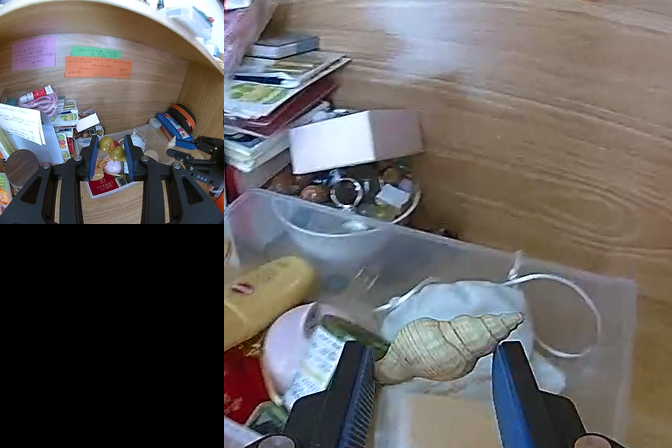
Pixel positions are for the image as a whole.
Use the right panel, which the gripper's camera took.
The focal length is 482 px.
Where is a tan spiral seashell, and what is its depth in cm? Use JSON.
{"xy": [448, 342], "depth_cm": 12.7}
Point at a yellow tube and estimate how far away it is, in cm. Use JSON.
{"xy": [246, 307], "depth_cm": 26.5}
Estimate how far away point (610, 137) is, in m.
0.30
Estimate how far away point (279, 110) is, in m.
0.31
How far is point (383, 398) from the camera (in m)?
0.20
